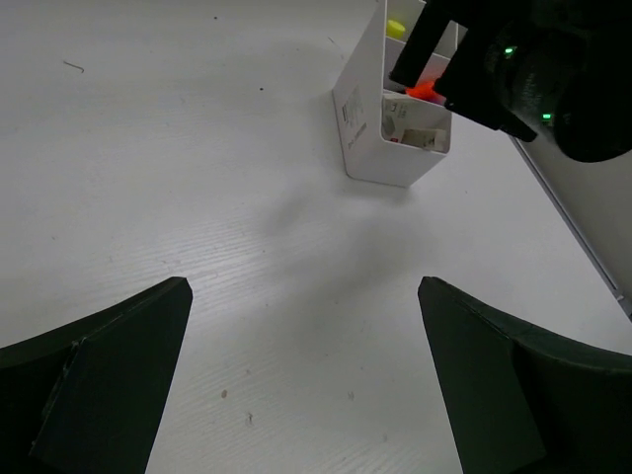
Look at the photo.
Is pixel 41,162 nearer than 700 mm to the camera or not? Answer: Yes.
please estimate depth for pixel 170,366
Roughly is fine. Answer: 131 mm.
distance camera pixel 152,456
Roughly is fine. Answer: 256 mm.
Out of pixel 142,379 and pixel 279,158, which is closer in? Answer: Pixel 142,379.
